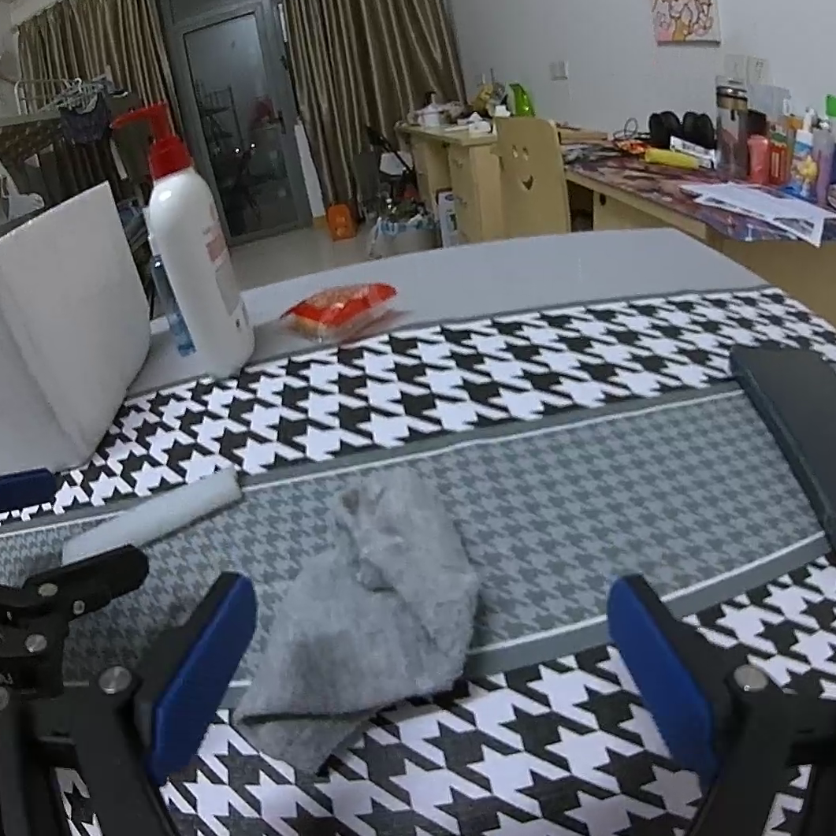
Question: Does the white foam tube come after or before the image centre in a left-to-right scan? Answer in JSON.
Answer: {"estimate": "before"}

Question: Were both items moved onto the same ray from the camera without changing their distances, which would be the occluded one, the white foam tube or the red snack packet @ [335, 313]? Answer in JSON.
Answer: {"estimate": "the red snack packet"}

Question: A person stands opposite the camera, facing it. Is 'reach right from the red snack packet @ [335, 313]' the right advice for getting the white foam tube? Answer in JSON.
Answer: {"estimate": "yes"}

Question: If the photo is cropped starting at the lower edge, would the red snack packet @ [335, 313] be removed before the white foam tube? Answer in JSON.
Answer: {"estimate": "no"}

Question: Taking image rows numbered from the top, is the row of the white foam tube minus the row of the red snack packet @ [335, 313] positive or negative? Answer in JSON.
Answer: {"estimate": "positive"}

